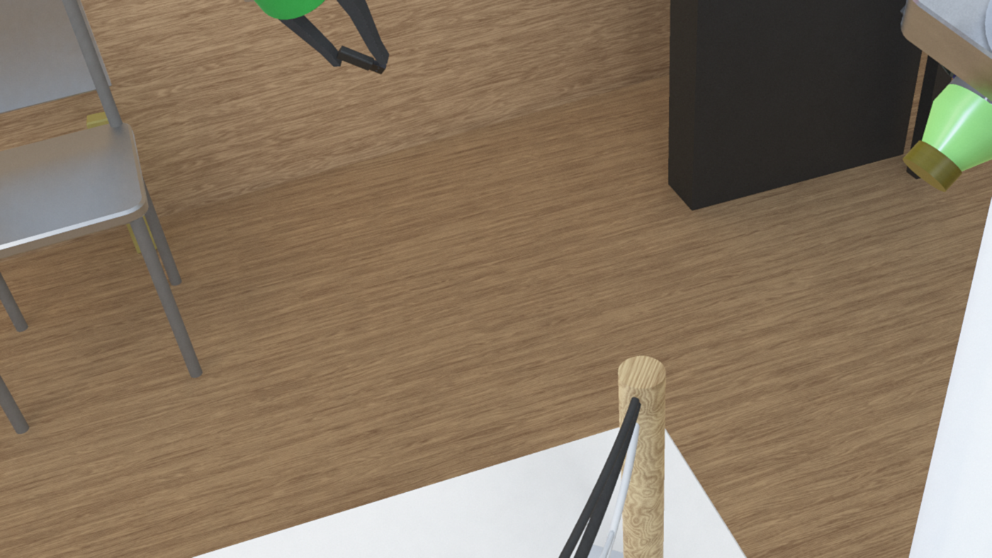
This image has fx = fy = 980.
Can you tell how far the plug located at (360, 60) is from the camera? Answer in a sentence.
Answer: From where the picture was taken, the plug located at (360, 60) is about 2.8 feet away.
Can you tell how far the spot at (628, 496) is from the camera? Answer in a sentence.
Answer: From where the picture was taken, the spot at (628, 496) is about 2.2 feet away.
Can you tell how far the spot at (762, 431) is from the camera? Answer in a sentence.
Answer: From where the picture was taken, the spot at (762, 431) is about 6.3 feet away.
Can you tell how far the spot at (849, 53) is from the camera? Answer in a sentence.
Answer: From where the picture was taken, the spot at (849, 53) is about 7.9 feet away.
